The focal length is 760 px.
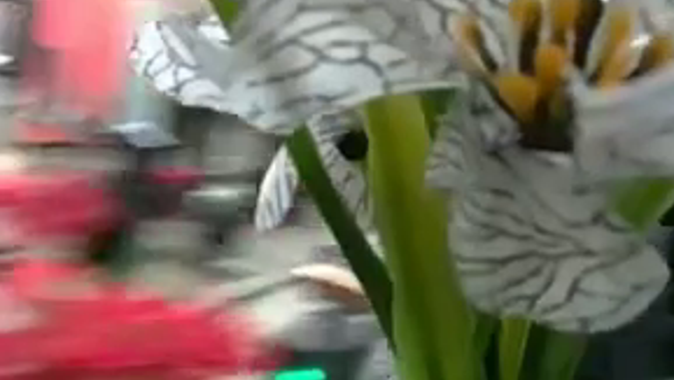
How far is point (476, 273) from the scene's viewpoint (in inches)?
2.68

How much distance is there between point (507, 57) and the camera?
6.6 cm

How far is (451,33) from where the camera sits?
0.068 metres

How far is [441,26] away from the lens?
68mm

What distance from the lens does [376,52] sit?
0.069 metres

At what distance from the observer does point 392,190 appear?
0.241ft

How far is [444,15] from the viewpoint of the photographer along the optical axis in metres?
0.068

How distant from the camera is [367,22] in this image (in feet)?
0.227
